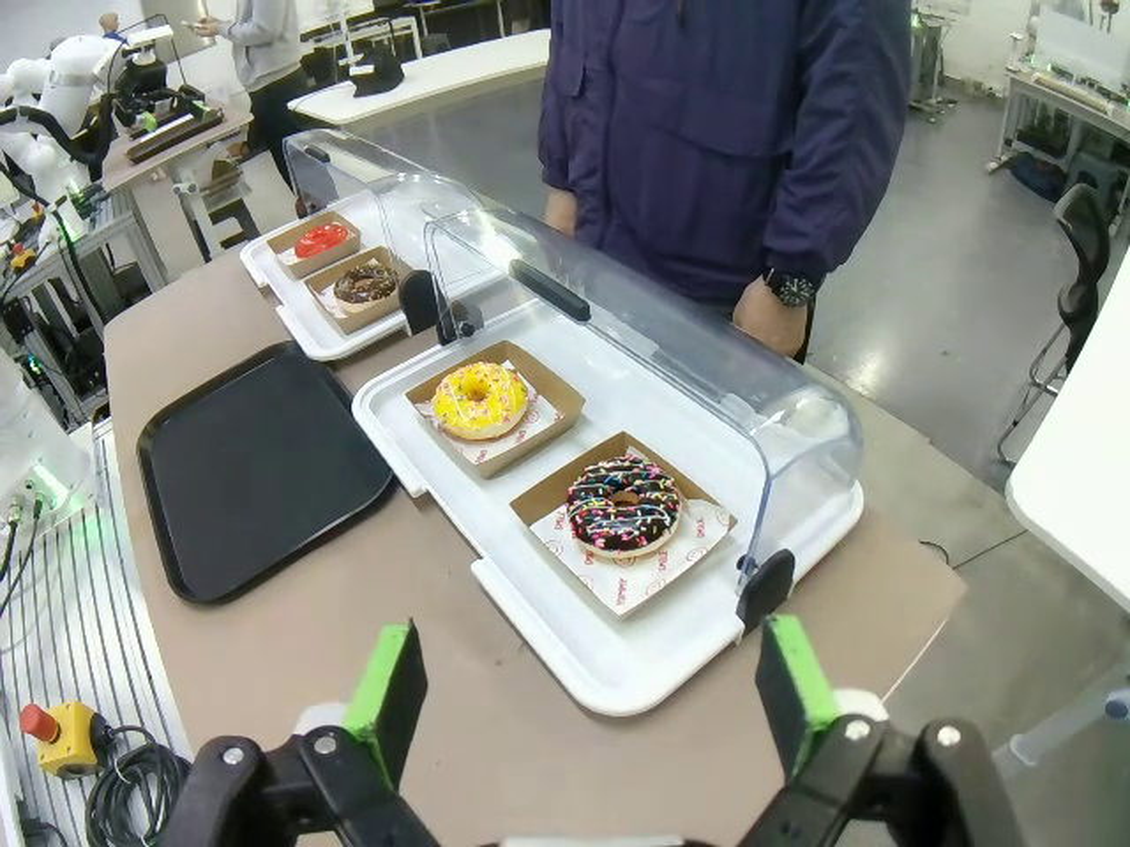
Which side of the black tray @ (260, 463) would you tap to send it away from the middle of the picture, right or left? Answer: right
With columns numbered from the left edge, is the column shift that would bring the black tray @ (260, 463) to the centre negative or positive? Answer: positive
